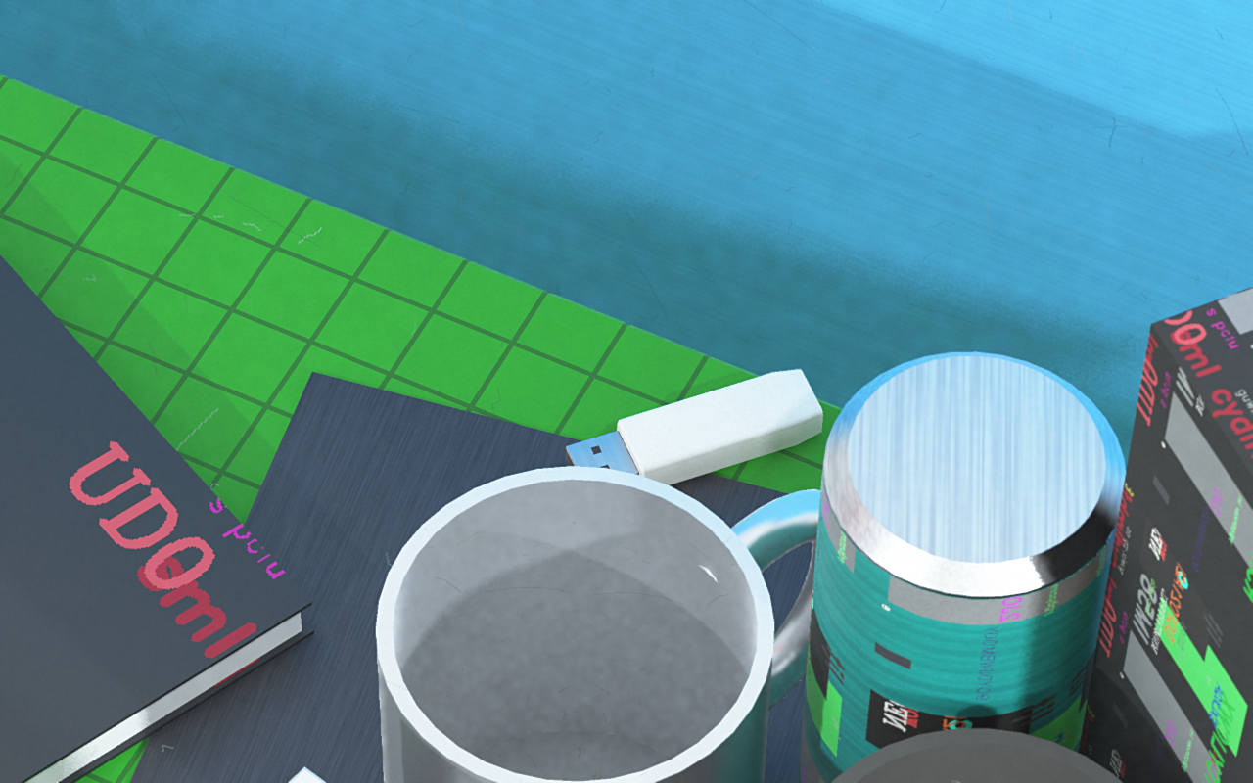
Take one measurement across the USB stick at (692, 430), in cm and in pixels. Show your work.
Real size ≈ 1.6 cm
Edge pixels: (683, 401), (705, 473)
Size in the image = √((705 - 683)² + (473 - 401)²) = 75 px
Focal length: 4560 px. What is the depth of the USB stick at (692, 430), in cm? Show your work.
Distance from the camera = focal length × real size / size in the image = 4560 × 1.6 / 75 = 97.3 cm
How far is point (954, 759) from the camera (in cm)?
79.6
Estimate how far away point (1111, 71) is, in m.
1.13
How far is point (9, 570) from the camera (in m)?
0.93
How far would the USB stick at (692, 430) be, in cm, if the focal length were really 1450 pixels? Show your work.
Distance from the camera = focal length × real size / size in the image = 1450 × 1.6 / 75 = 30.9 cm
